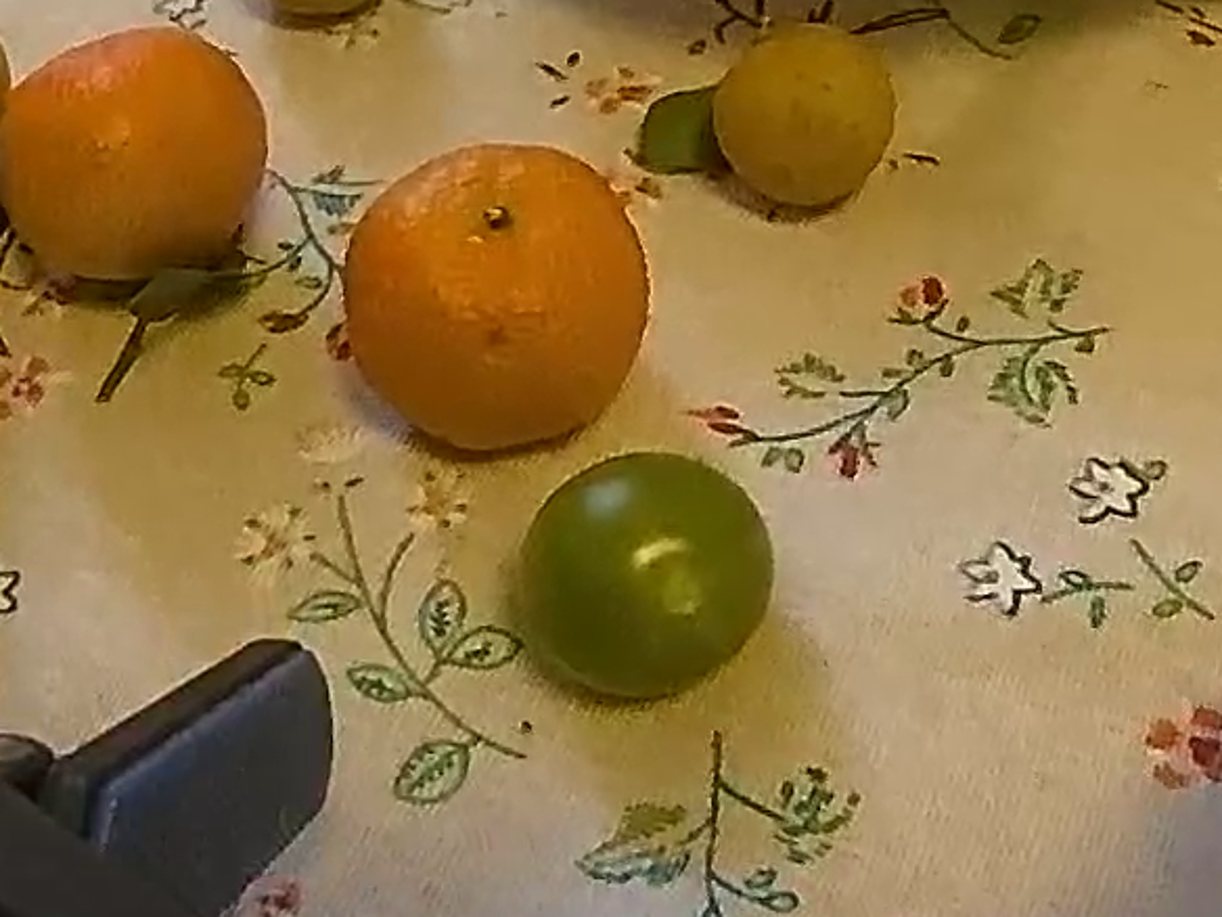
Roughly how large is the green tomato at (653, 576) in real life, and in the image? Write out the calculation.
Physical span ~ 2.9 cm
Opposite edges: (513, 576), (773, 576)
Apparent span = 773 - 513 = 260 px
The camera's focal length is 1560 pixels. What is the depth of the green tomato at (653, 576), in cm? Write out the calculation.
Depth = focal length * physical span / apparent span = 1560 * 2.9 / 260 = 17.4 cm
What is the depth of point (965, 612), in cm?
17.9
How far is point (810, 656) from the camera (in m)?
0.175
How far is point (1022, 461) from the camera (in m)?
0.193
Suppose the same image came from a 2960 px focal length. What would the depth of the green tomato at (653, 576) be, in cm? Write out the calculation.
Depth = focal length * physical span / apparent span = 2960 * 2.9 / 260 = 33.0 cm
